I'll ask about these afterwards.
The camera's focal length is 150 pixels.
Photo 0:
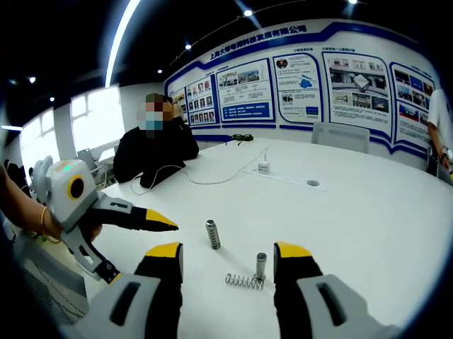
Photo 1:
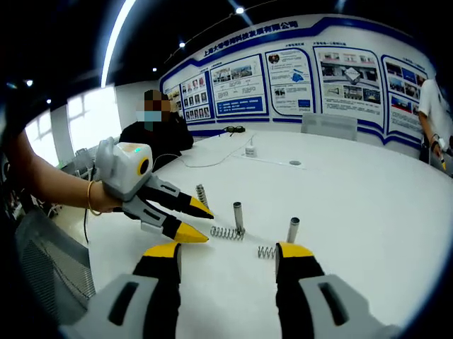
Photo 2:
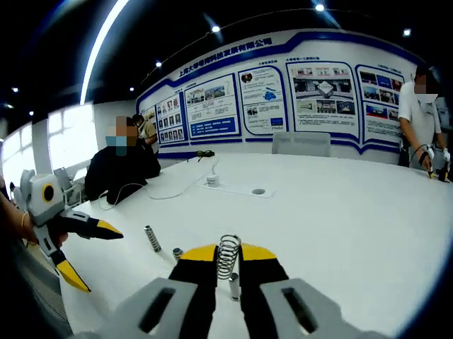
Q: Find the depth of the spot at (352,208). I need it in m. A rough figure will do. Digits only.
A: 0.3
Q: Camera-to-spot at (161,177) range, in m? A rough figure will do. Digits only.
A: 0.7
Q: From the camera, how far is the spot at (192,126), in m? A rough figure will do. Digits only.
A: 2.8
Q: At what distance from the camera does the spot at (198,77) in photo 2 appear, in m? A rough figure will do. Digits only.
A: 2.4
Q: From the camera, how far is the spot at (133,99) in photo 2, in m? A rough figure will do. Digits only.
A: 3.7
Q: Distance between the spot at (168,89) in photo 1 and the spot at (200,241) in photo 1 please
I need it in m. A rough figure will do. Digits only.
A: 4.7
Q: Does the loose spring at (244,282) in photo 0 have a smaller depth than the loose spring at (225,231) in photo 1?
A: yes
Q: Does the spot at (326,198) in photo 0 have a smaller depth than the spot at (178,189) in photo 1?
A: no
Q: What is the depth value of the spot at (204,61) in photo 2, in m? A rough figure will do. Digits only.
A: 2.2
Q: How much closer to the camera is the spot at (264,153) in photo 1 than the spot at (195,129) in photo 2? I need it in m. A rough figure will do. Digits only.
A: 2.2
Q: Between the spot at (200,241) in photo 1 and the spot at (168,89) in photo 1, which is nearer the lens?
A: spot at (200,241) in photo 1
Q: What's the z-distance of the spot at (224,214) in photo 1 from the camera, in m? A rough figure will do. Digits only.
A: 0.3
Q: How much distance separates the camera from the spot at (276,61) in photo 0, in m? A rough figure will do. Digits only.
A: 1.7
